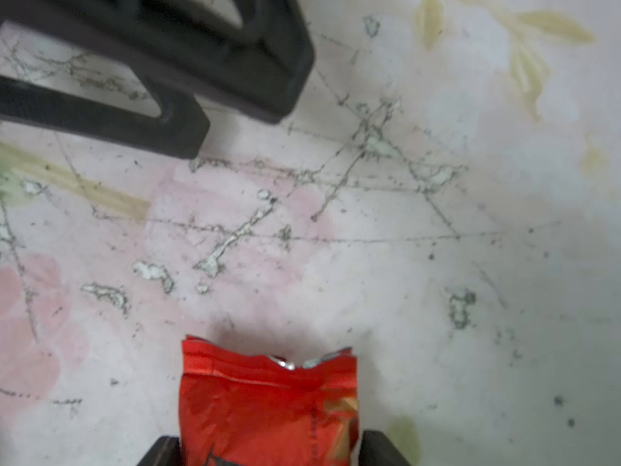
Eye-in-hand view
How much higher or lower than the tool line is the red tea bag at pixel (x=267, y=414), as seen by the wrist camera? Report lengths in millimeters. 17 mm up
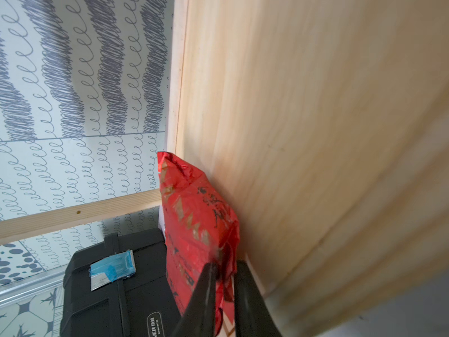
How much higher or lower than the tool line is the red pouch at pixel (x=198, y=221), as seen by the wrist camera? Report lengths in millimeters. 22 mm up
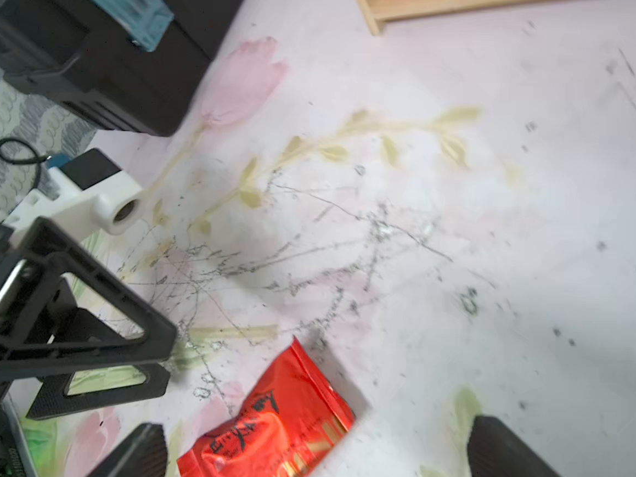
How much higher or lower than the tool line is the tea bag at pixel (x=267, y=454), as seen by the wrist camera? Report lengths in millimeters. 97 mm down
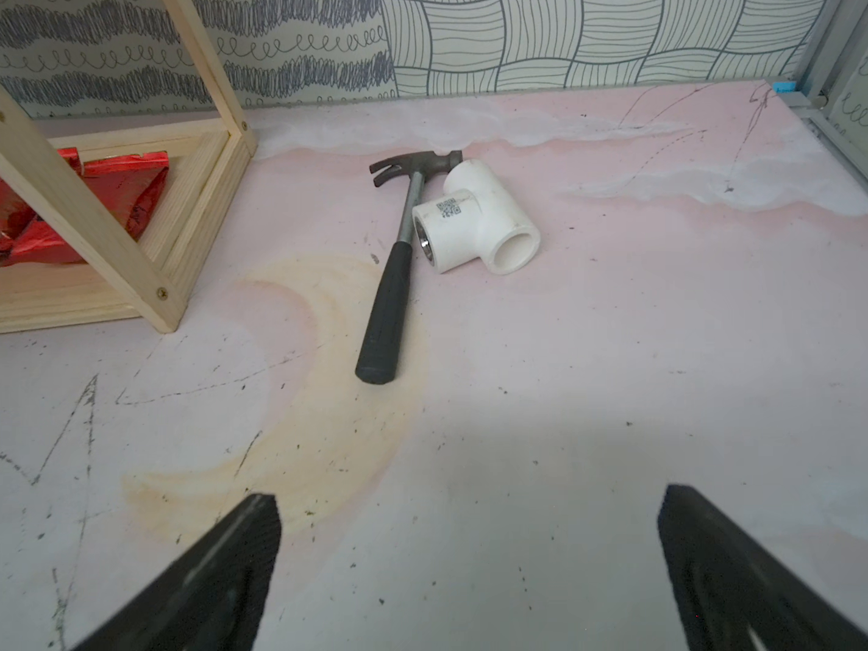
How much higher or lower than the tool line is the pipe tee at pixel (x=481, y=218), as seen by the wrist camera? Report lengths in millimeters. 17 mm up
